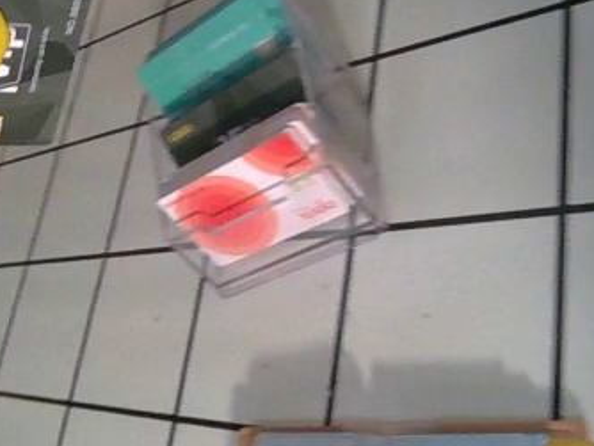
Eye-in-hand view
From where this photo was taken, how far away is the spot at (217, 112)?
=> Relative to the camera, the spot at (217, 112) sits at a depth of 36.0 cm.
From where this photo was taken, how far away is the spot at (0, 68)?
=> Relative to the camera, the spot at (0, 68) sits at a depth of 23.9 cm.
From where this photo was taken, how far away is the spot at (445, 137)?
=> Relative to the camera, the spot at (445, 137) sits at a depth of 33.7 cm.
From where this photo was taken, how far away is the spot at (233, 9)?
=> Relative to the camera, the spot at (233, 9) sits at a depth of 35.3 cm.
